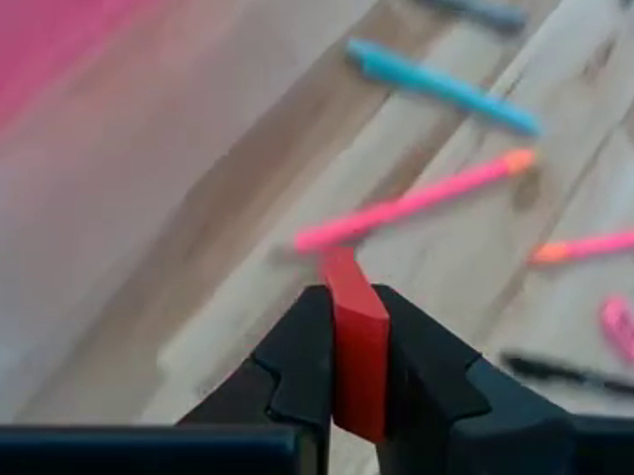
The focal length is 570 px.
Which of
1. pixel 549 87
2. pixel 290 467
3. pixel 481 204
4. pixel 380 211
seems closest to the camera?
pixel 290 467

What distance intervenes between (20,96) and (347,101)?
0.534ft

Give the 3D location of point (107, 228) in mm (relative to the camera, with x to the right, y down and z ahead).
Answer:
(-95, -4, 253)

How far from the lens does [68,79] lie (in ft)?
0.81

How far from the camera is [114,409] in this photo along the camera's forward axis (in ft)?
0.83

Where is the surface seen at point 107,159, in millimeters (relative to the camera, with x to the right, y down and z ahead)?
(-96, -36, 254)

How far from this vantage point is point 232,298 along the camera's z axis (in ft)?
0.91

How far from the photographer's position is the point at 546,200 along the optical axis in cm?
36.9

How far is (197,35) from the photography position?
27.4 centimetres

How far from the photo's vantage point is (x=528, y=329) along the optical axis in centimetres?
35.8

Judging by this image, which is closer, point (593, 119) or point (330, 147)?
point (330, 147)

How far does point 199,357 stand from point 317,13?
19.1cm

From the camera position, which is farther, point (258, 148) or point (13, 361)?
point (258, 148)

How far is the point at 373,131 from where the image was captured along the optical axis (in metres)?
0.32

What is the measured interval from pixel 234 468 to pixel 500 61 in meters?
0.37

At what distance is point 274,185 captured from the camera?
289mm

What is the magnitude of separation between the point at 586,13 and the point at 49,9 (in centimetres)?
34.8
